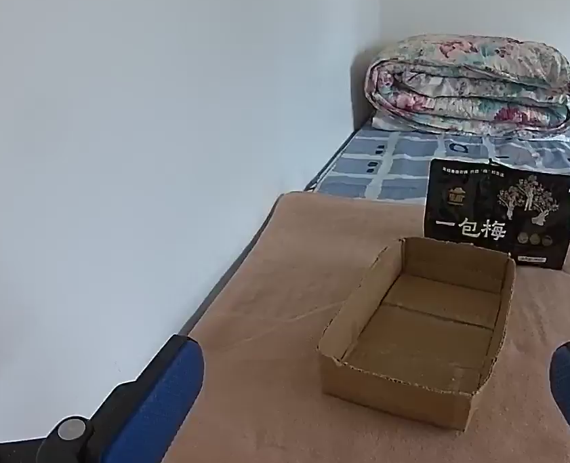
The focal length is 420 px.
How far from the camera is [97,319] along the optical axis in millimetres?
408

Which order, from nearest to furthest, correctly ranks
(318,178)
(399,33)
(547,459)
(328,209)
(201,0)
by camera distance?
(547,459) < (201,0) < (328,209) < (318,178) < (399,33)

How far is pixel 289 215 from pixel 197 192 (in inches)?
9.73

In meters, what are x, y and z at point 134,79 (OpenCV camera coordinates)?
(-0.172, -0.161, 0.418)

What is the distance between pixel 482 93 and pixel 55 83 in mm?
1246

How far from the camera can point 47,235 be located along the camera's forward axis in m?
0.340

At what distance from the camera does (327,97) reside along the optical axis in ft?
3.513

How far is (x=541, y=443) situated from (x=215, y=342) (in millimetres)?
392

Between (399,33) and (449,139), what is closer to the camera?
(449,139)

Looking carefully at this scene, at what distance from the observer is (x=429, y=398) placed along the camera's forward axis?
338 mm

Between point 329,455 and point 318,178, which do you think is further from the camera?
point 318,178

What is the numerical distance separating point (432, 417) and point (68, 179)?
407 mm

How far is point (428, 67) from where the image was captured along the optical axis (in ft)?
3.902

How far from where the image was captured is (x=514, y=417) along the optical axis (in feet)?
1.139

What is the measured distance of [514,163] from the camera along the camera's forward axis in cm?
100.7

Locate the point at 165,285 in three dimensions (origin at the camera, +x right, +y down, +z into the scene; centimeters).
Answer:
(-15.5, 6.7, 51.9)

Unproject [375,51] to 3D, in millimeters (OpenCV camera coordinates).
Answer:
(346, -739, 1576)

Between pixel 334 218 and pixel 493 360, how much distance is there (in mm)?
458

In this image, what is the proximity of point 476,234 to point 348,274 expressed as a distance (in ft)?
0.681

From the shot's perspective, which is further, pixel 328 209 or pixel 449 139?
pixel 449 139

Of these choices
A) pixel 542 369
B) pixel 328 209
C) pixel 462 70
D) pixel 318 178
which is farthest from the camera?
pixel 462 70

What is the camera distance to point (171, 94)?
0.485 meters

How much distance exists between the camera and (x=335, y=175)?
1.014m
